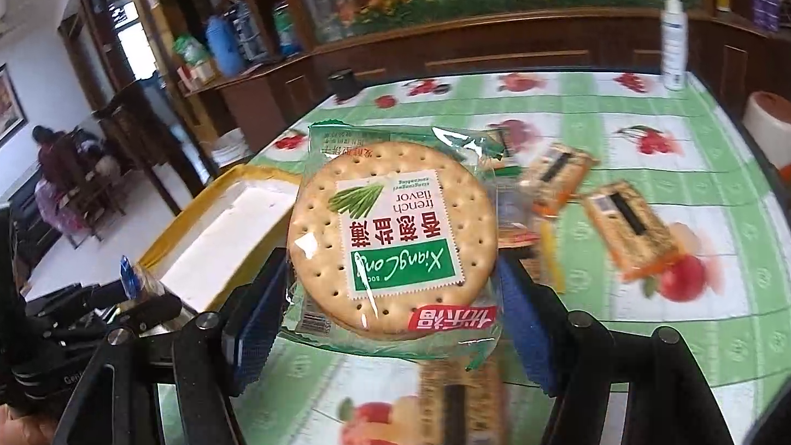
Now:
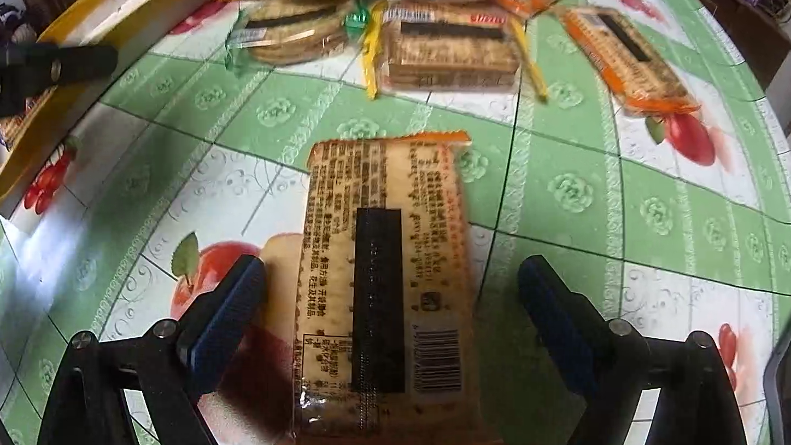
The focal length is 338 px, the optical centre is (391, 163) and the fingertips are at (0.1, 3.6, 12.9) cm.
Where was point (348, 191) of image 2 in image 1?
[440, 377]
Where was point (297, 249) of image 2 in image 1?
[413, 404]
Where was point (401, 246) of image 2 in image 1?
[465, 403]
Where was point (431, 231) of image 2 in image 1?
[481, 394]
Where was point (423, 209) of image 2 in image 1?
[477, 383]
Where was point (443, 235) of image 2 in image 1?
[487, 395]
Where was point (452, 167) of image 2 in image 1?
[494, 358]
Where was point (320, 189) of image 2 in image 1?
[425, 377]
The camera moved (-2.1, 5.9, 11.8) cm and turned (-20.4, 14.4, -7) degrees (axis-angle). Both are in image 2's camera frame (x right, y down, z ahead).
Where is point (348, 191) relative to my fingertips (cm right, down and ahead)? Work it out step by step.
Same point in image 1: (440, 377)
Lens distortion: too large to triangulate
Estimated depth ≈ 12.1 cm
Right of the camera = (x − centre x) × depth / focal length = (348 − 391) × 12.1 / 338 = -1.5 cm
Down from the camera = (y − centre y) × depth / focal length = (191 − 163) × 12.1 / 338 = 1.0 cm
Offset = (right, down, depth) − fingertips = (-1.5, 1.0, 12.1) − (0.1, 3.6, 12.9) = (-1.6, -2.6, -0.8) cm
Between the fingers? no
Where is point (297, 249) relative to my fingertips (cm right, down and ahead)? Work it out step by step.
Same point in image 1: (413, 404)
Lens distortion: too large to triangulate
Estimated depth ≈ 12.1 cm
Right of the camera ≈ -3.5 cm
Down from the camera ≈ 3.2 cm
Offset = (right, down, depth) − fingertips = (-3.5, 3.2, 12.1) − (0.1, 3.6, 12.9) = (-3.6, -0.4, -0.8) cm
Between the fingers? maybe
